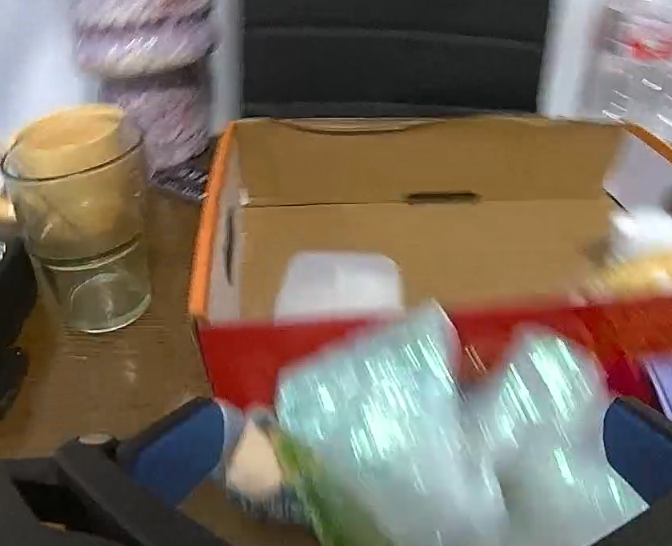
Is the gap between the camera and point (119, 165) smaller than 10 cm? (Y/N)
N
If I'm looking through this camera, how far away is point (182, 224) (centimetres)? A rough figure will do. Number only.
44
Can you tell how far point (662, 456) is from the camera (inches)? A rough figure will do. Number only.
4
